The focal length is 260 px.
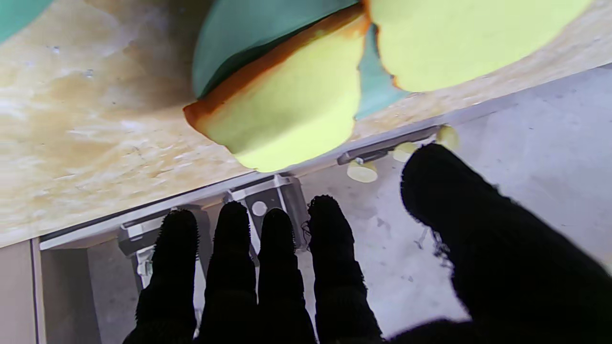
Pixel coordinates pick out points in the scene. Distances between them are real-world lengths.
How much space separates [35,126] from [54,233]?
10.24 inches

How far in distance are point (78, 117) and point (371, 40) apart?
0.576 ft

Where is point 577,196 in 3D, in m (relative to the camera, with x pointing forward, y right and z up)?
(0.419, 0.463, -0.042)

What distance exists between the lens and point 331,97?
182 millimetres

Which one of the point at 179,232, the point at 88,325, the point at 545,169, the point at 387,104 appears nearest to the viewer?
the point at 179,232

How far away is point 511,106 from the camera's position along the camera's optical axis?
0.45m

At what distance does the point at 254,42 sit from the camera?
12.3 cm

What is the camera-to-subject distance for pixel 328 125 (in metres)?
0.22

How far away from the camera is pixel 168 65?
13.7 cm

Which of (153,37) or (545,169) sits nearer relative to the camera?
(153,37)

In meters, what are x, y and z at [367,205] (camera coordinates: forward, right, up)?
(0.390, 0.109, -0.053)

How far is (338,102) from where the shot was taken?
191 mm

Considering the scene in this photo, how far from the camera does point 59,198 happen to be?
243 mm

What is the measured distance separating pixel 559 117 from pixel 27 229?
0.80 m

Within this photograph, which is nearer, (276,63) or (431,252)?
(276,63)

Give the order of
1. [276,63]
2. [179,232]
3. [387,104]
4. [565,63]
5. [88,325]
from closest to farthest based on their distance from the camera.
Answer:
1. [179,232]
2. [276,63]
3. [387,104]
4. [88,325]
5. [565,63]

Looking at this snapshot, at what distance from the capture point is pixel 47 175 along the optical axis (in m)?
0.20

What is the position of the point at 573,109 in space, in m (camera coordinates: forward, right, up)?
(0.460, 0.503, 0.110)

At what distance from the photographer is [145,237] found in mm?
338

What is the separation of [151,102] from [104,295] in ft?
0.94

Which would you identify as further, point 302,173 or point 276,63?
point 302,173

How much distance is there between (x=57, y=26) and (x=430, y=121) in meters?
0.43

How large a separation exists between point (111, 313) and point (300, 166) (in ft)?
0.98
